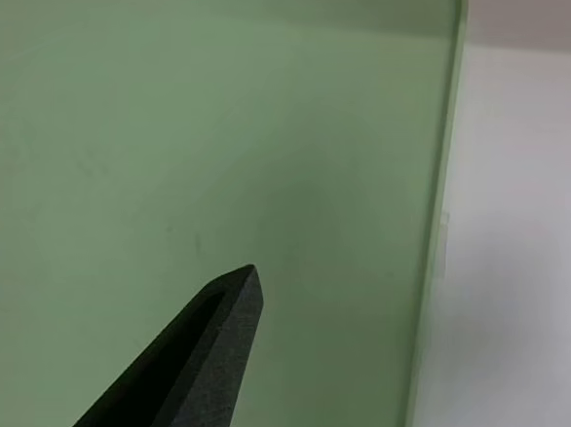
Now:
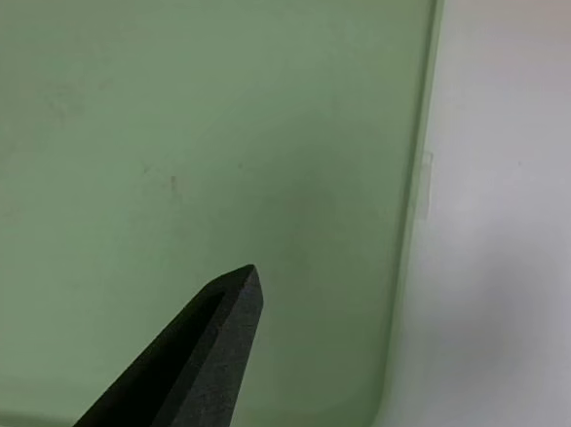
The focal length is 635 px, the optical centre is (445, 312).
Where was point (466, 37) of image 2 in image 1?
[485, 93]
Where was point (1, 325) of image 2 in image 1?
[33, 379]
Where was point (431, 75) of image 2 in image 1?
[451, 132]
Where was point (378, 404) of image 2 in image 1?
out of view
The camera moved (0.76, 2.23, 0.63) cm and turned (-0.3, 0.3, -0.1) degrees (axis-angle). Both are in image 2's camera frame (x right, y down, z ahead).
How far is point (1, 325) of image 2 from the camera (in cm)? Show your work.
Same point in image 1: (33, 379)
Lens distortion: small
Without the rotation = (33, 379) rotated by (0.3, -0.3, 0.1) degrees = (28, 375)
Disparity in y = 375 − 325 = 50 px
Pixels from centre = 375 − 312 = 63 px
Depth = (focal length × move down − pixels from centre × move ahead) / disparity = (635 × 2.23 − 63 × 0.63) / 50 = (1416.05 − 39.69) / 50 = 1376.36 / 50 = 27.5 cm
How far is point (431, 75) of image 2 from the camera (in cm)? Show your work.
Same point in image 1: (451, 132)
Lens distortion: small
Without the rotation = (451, 132) rotated by (0.3, -0.3, 0.1) degrees = (448, 128)
Disparity in y = 128 − 75 = 53 px
Pixels from centre = 128 − 312 = -184 px
Depth = (focal length × move down − pixels from centre × move ahead) / disparity = (635 × 2.23 − (-184) × 0.63) / 53 = (1416.05 − (-115.92)) / 53 = 1531.97 / 53 = 28.9 cm
